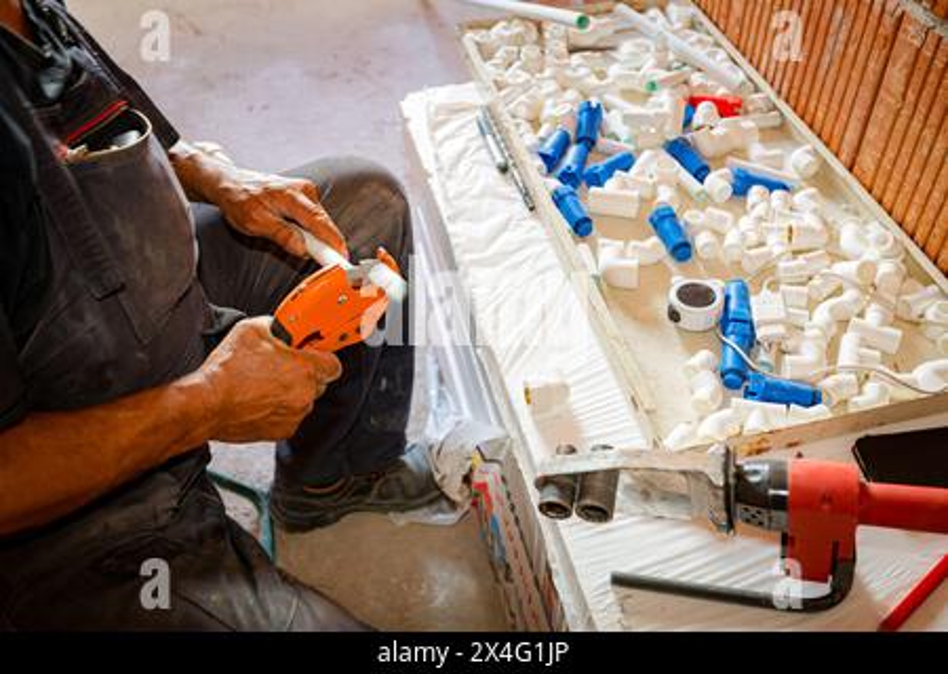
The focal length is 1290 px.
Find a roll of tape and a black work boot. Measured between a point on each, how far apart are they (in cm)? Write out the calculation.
Roll of tape: at (696, 304), depth ≈ 165.4 cm
Black work boot: at (357, 493), depth ≈ 189.5 cm
Gap across the image ≈ 53.1 cm
Depth gap = 189.5 - 165.4 = 24.1 cm
Total distance = sqrt(gap across the image^2 + depth gap^2) = sqrt(53.1^2 + 24.1^2) = 58.3 cm
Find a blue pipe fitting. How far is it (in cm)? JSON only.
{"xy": [736, 333], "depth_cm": 162.9}
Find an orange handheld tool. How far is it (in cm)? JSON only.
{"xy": [338, 302], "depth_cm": 150.4}
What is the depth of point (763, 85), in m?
1.961
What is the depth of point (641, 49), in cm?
209.7
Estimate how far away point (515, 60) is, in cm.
209.0
